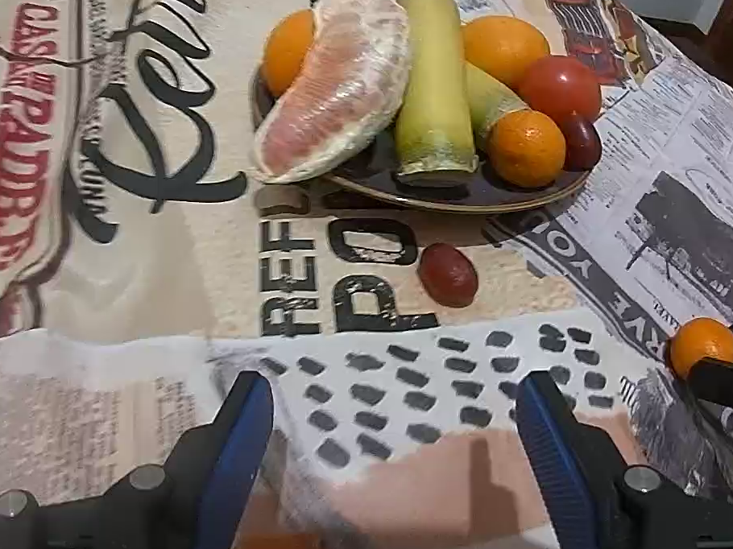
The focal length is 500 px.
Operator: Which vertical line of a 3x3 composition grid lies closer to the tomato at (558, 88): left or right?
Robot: right
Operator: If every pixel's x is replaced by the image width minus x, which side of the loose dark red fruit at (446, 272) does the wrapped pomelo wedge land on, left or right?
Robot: right
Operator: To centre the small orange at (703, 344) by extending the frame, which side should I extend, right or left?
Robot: right
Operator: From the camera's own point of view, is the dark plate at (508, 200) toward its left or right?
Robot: right
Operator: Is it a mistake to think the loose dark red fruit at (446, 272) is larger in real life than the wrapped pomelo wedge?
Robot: yes
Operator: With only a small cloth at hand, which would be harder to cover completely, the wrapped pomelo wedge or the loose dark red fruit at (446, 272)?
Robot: the wrapped pomelo wedge
